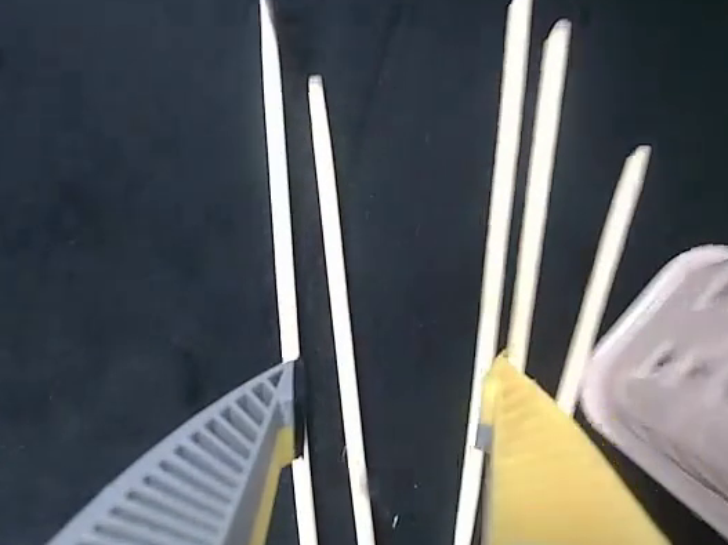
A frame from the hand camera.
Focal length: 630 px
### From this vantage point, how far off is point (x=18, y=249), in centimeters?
That's 18.9 centimeters.

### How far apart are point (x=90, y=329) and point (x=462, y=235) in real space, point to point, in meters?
It comes to 0.119 meters.

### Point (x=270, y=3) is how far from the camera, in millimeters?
The camera is 194 millimeters from point (x=270, y=3).

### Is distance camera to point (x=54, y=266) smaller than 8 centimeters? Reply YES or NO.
NO

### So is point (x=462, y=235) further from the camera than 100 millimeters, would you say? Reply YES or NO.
YES

